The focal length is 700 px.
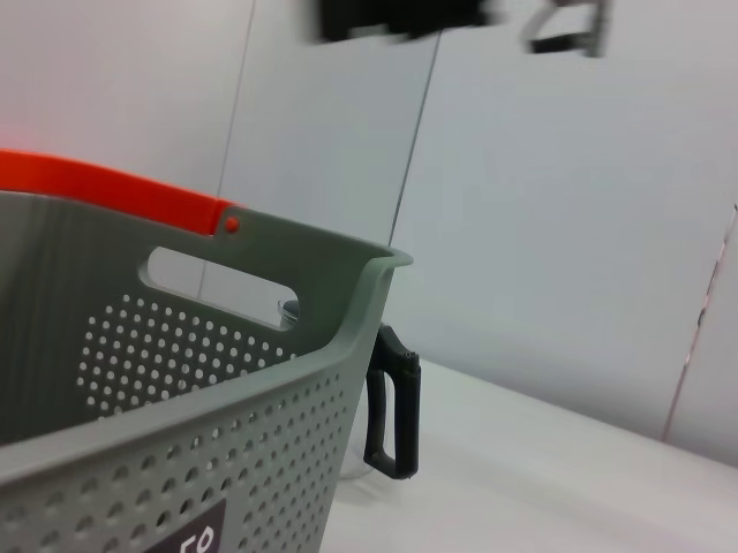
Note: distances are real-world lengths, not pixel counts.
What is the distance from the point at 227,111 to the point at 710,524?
1.800ft

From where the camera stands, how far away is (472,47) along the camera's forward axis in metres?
0.896

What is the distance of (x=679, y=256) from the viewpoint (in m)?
0.824

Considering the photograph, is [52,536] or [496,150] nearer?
[52,536]

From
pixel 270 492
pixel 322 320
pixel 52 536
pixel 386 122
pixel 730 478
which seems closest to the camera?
pixel 52 536

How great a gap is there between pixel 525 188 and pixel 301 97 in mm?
332

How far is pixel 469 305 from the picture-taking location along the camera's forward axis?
93.3cm

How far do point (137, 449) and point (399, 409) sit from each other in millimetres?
337

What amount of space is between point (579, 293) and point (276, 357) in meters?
0.568

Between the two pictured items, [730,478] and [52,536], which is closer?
[52,536]

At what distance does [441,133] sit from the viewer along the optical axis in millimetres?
922

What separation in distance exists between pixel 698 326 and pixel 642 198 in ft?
0.532

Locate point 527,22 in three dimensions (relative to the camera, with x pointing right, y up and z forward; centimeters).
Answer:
(20.4, 31.9, 87.1)

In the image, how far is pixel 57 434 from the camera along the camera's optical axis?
0.160 metres

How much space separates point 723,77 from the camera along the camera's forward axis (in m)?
0.795

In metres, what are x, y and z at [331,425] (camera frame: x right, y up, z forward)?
(-0.014, -0.065, 0.314)

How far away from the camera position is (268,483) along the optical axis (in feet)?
0.871

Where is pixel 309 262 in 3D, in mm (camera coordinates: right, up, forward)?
(-29, 11, 392)

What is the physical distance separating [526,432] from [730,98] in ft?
1.440

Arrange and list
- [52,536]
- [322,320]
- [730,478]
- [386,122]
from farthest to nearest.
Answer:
[386,122] > [730,478] > [322,320] > [52,536]

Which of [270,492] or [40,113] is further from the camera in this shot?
[40,113]

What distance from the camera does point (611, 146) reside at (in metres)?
0.845

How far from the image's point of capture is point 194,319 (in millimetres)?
426
